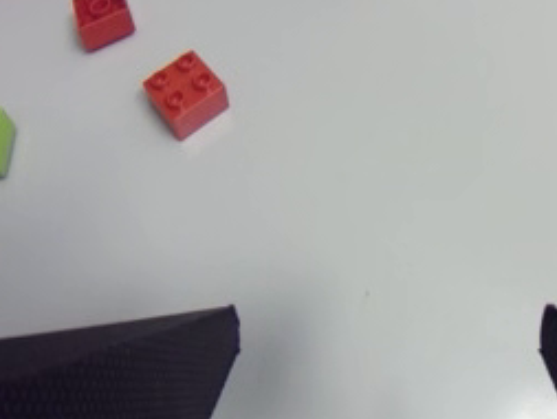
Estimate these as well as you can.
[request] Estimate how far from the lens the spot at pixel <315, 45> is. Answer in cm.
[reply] 26.9 cm or so.
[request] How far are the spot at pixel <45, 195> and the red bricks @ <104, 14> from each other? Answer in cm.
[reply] It comes to 10.6 cm.
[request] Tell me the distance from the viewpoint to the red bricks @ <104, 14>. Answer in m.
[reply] Estimated at 0.263 m.
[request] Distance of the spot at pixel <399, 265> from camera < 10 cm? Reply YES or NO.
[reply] NO
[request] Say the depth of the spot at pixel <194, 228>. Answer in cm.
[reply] About 23.1 cm.
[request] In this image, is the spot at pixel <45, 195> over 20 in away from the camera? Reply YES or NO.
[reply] NO
